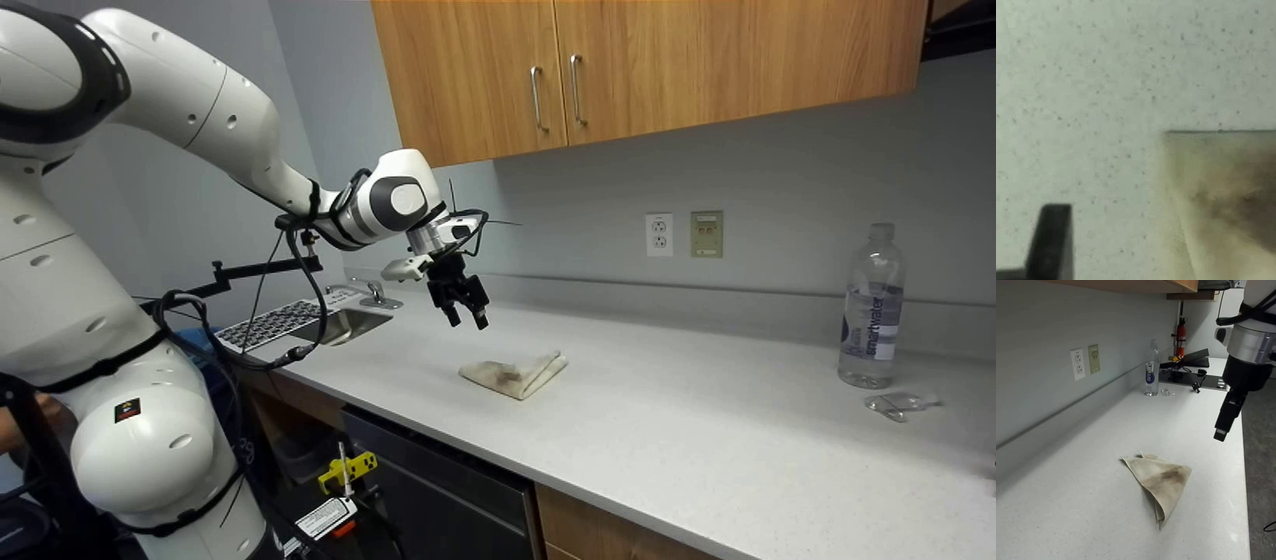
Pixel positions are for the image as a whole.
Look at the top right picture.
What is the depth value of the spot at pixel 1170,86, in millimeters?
Its depth is about 357 mm.
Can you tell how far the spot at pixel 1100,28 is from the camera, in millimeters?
Maybe 349 mm.
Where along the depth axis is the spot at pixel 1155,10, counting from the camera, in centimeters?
Depth: 34 cm.
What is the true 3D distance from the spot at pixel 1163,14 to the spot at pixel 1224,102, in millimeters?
The distance is about 57 mm.
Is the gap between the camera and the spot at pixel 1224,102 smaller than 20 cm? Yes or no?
No
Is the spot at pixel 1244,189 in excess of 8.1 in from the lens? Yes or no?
Yes
